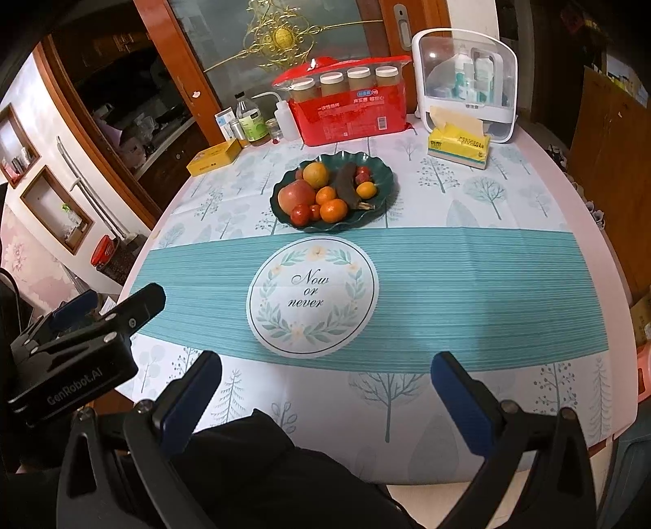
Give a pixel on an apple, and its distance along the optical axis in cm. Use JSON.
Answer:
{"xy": [296, 196], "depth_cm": 41.1}

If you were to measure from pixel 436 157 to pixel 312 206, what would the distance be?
0.31m

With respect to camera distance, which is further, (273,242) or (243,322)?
(273,242)

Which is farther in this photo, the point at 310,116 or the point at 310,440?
the point at 310,116

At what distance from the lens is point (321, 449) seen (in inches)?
9.62

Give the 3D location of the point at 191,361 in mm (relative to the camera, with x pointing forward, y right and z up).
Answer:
(348, -220, -132)

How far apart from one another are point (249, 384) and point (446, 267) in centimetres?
32.3

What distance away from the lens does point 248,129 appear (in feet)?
2.14

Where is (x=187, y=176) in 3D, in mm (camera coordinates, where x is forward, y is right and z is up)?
(1507, -1018, 756)

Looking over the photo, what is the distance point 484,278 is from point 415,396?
190 millimetres

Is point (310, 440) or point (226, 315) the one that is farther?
point (226, 315)

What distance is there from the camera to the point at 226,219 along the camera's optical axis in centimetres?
51.9

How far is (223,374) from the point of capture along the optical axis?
0.32 metres

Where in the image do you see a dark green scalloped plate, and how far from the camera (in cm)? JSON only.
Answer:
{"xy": [385, 173], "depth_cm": 44.2}

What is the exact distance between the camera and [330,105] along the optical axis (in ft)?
1.59

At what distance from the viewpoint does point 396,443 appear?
0.23 metres

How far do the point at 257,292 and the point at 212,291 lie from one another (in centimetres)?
9.8

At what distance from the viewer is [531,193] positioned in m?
0.36

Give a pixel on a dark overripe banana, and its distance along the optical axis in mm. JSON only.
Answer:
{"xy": [348, 185], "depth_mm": 419}

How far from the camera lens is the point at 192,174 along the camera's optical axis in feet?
2.37
